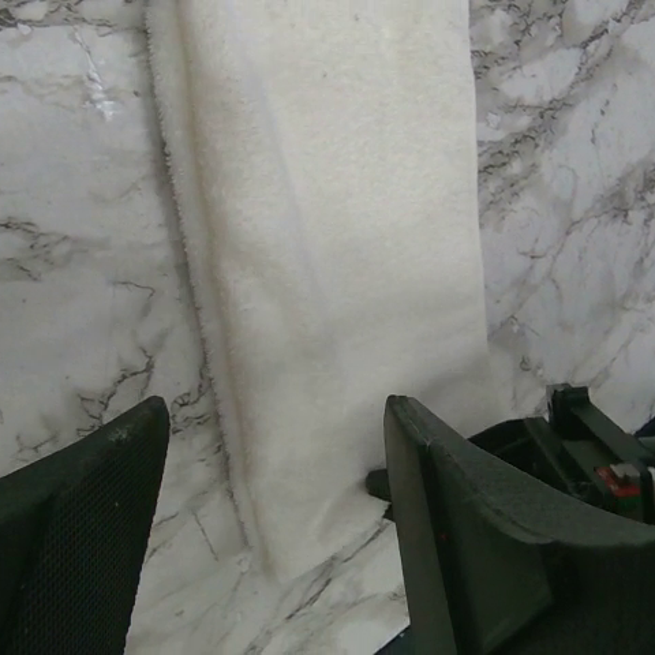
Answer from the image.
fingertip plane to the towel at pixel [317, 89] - 144 mm
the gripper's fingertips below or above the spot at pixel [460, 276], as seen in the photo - below
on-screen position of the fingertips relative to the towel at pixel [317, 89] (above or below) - below
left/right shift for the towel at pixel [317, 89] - right 14 mm
